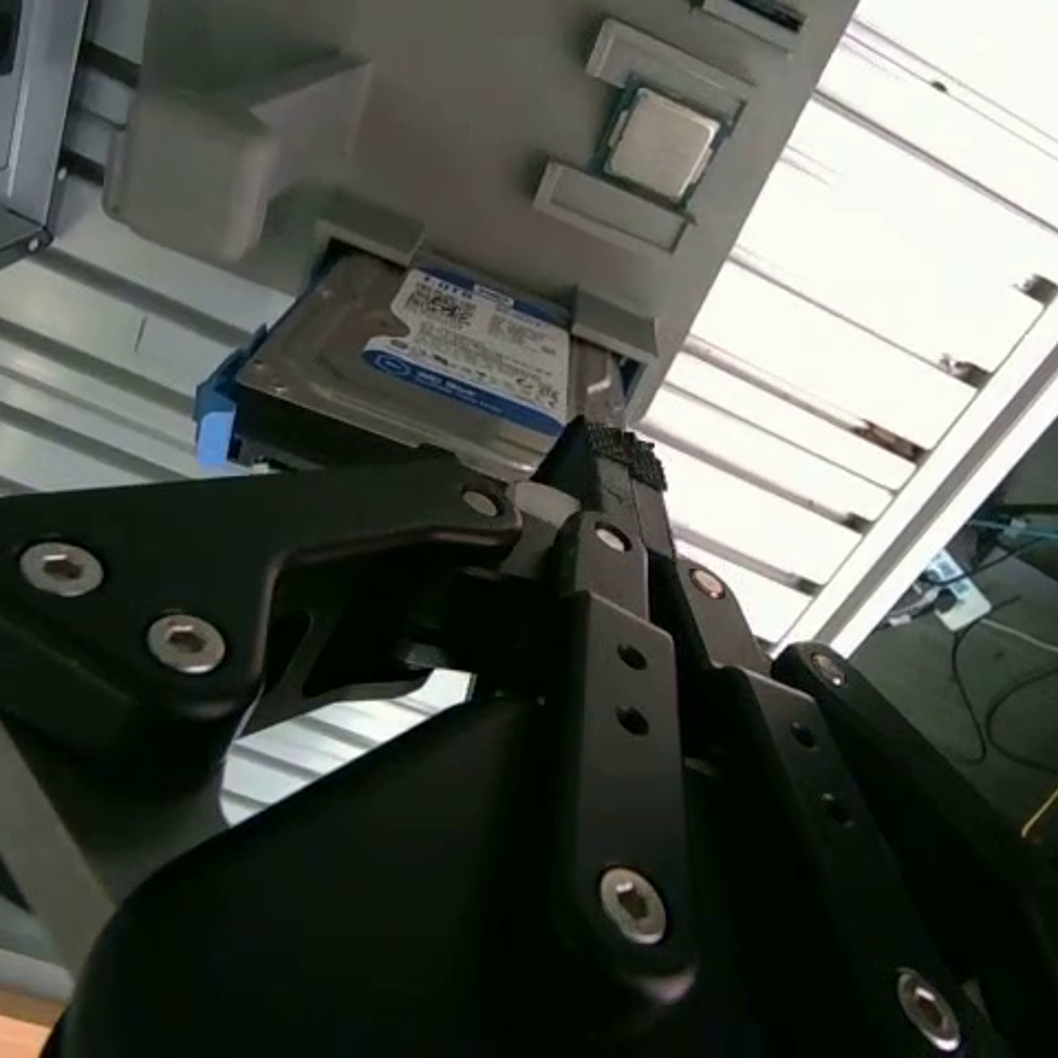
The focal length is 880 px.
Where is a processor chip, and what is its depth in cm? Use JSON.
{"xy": [660, 144], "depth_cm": 29.8}
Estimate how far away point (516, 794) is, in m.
0.078
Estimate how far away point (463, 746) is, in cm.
8.1
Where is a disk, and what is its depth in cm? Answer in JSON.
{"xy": [439, 353], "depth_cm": 25.4}
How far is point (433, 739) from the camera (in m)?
0.081
